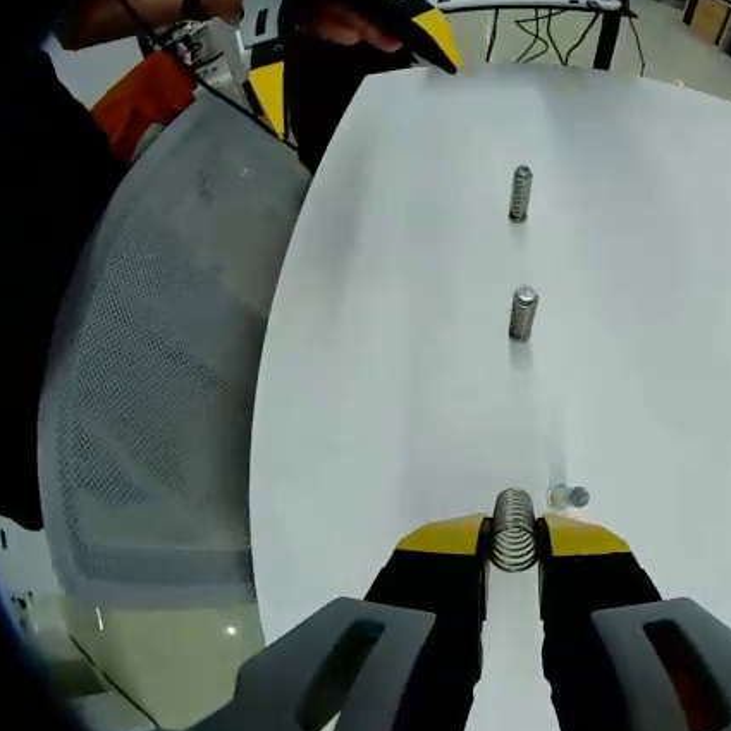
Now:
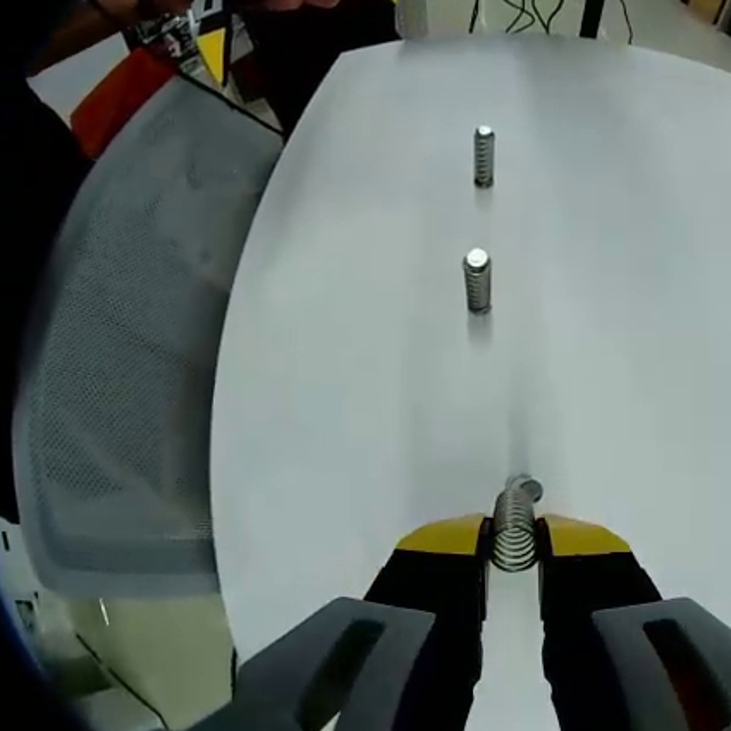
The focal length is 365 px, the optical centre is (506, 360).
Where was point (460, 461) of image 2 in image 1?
[501, 479]
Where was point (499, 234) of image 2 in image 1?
[534, 266]
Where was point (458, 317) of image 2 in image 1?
[496, 343]
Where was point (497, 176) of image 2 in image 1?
[530, 211]
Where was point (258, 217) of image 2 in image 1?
[294, 238]
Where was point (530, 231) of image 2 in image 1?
[562, 265]
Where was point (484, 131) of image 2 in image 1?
[523, 172]
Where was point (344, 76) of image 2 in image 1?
[373, 101]
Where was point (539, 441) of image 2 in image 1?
[574, 460]
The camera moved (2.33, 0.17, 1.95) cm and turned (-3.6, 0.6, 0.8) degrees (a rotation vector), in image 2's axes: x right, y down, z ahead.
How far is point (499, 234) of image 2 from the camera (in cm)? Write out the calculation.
Match in image 1: (534, 266)
Lens distortion: small
Corrected for the turn = (534, 266) rotated by (3.6, -0.6, -0.8) degrees = (529, 241)
Shift in x = 529 - 499 = 30 px
Pixels from centre = 529 - 506 = 23 px
Depth = (focal length * move right - pixels from centre * move ahead) / shift = (365 * 2.33 - 23 * 1.95) / 30 = (850.45 - 44.85) / 30 = 805.6 / 30 = 26.9 cm
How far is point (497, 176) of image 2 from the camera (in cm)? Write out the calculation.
Match in image 1: (530, 211)
Lens distortion: too large to triangulate
Depth ~ 28.3 cm
